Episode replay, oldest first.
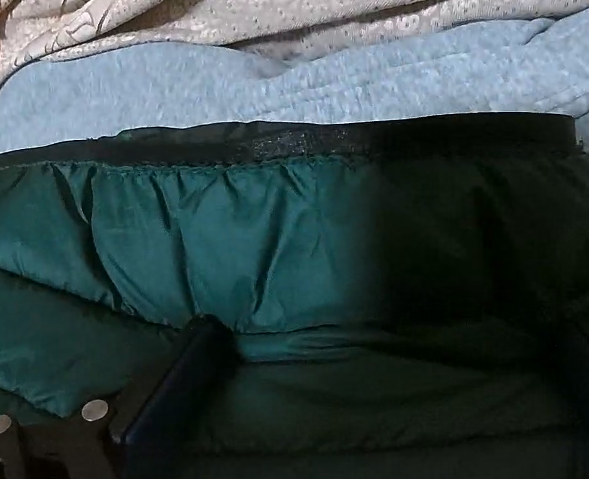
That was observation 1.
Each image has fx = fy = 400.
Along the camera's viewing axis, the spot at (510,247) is 93 millimetres out.
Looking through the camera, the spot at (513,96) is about 128 millimetres away.
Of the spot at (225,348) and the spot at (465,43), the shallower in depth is the spot at (225,348).
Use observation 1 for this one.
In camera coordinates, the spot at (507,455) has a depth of 74 millimetres.
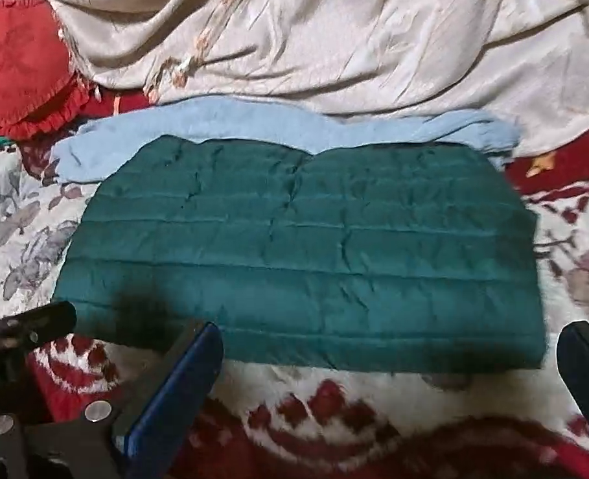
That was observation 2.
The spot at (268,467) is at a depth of 291 millimetres.
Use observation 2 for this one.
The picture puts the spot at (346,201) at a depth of 353 millimetres.
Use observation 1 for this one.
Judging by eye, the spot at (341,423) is 90 millimetres from the camera.
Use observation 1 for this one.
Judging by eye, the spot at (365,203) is 101 millimetres from the camera.
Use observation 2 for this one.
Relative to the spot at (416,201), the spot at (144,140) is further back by 287 millimetres.
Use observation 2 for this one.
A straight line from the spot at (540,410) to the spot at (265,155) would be 376 millimetres long.
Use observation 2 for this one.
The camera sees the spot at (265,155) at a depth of 443 millimetres.
